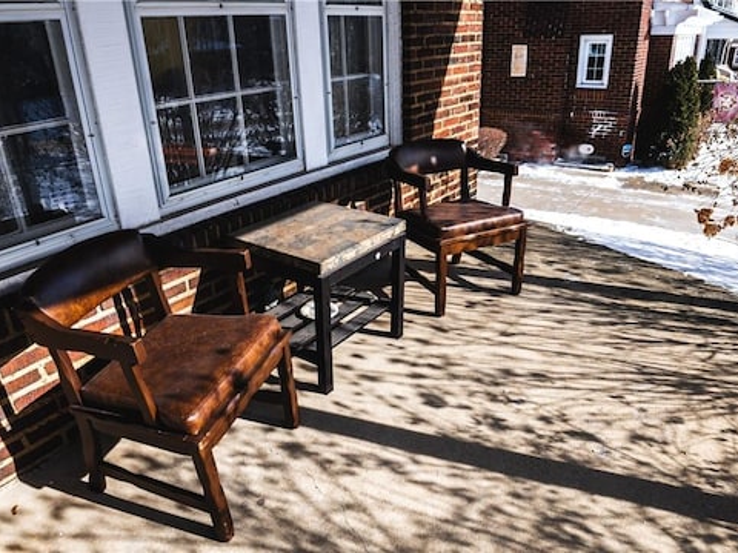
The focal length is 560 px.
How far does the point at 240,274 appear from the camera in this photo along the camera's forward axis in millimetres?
2469

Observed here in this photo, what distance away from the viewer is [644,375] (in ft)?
9.65

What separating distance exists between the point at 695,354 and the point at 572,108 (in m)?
11.3

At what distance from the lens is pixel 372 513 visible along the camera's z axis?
6.82 ft

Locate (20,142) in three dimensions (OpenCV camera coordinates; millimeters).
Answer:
(-1392, -538, 2159)

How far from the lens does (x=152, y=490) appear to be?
6.60ft

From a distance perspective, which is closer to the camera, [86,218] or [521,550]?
[521,550]

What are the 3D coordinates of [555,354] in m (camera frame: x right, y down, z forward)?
(1.03, 0.43, 3.13)

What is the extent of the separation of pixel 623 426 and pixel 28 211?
2751mm

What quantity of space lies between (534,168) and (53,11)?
12350mm

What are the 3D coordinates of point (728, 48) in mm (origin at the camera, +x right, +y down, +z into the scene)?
(12137, -7740, 19462)

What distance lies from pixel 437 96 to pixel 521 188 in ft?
24.4

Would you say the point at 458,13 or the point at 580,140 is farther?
the point at 580,140

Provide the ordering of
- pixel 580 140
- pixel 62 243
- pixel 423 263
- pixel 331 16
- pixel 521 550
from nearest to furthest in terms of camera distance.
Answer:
1. pixel 521 550
2. pixel 62 243
3. pixel 331 16
4. pixel 423 263
5. pixel 580 140

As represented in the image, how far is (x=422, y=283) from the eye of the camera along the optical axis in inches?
146

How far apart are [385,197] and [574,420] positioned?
2.27 m

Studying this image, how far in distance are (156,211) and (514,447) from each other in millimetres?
1972

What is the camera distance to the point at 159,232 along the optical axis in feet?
8.71

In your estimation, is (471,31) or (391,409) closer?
(391,409)

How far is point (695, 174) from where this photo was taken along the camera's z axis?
12.8 m

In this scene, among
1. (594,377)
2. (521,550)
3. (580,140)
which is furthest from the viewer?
(580,140)

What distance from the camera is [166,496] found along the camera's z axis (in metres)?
1.97

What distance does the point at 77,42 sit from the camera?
2.21 m
